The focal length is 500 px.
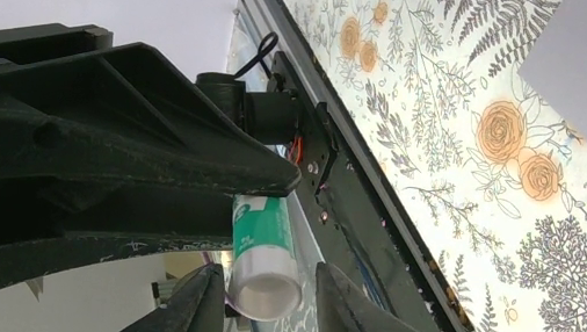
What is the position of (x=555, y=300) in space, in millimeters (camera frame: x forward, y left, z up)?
(290, -152, -78)

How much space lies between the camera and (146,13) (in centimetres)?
79.0

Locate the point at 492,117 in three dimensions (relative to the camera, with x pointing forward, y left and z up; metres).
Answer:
(0.332, -0.128, 0.030)

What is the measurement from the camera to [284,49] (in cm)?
64.6

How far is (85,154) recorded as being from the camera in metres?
0.145

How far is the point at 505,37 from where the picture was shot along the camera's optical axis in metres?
0.322

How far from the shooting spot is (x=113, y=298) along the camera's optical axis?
2429 millimetres

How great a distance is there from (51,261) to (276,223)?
75 millimetres

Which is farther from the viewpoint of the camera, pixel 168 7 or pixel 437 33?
pixel 168 7

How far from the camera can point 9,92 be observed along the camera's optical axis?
145mm

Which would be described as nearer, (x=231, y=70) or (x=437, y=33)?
(x=437, y=33)

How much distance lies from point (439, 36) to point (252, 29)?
17.05 inches

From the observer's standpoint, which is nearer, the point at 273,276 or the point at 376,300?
the point at 273,276

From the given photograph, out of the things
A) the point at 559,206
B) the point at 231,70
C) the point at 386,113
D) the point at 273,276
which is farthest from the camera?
the point at 231,70

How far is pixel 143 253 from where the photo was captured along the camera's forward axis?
0.559 ft

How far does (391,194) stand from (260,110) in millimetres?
200

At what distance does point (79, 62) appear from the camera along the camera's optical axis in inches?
6.47

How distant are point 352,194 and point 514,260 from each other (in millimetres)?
204

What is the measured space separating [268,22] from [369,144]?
0.302 metres

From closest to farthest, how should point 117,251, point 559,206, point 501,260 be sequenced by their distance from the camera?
point 117,251 → point 559,206 → point 501,260

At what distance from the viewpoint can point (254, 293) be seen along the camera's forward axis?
0.460 feet

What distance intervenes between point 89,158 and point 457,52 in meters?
0.288

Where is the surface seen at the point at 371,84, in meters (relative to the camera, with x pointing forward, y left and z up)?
(0.466, -0.071, 0.073)
